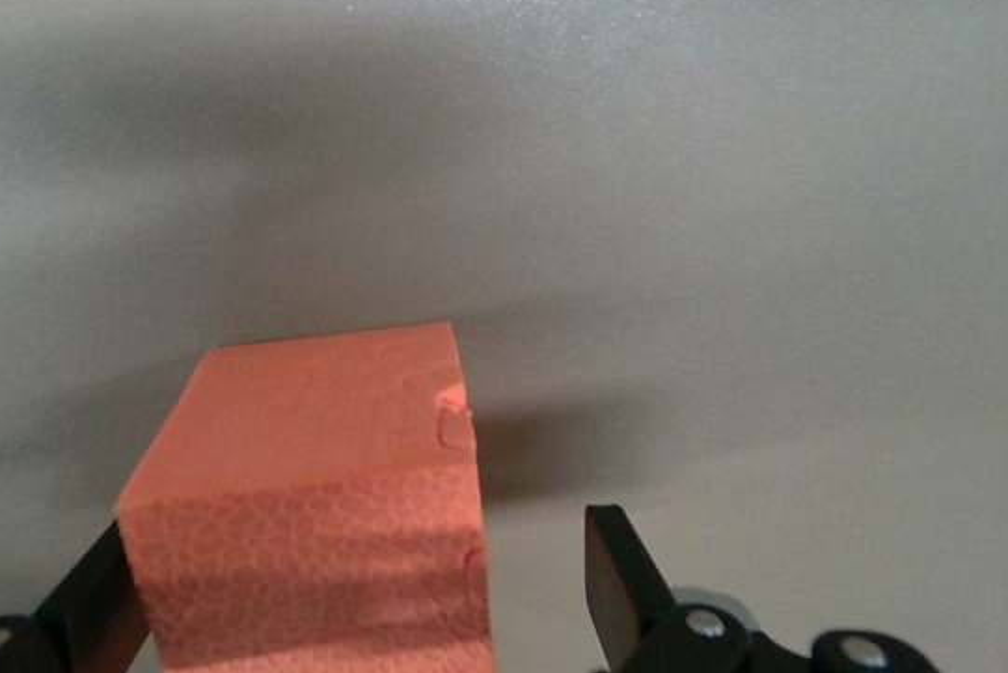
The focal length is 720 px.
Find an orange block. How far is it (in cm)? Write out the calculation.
Location: (302, 521)
Edges: (125, 544), (479, 511)
Size in the image = √((479 - 125)² + (544 - 511)²) = 356 px
Physical size ≈ 5.6 cm
Depth = focal length · physical size / size in the image = 720 · 5.6 / 356 = 11.3 cm
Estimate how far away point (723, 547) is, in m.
0.19
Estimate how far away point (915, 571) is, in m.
0.19
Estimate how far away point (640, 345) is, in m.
0.17
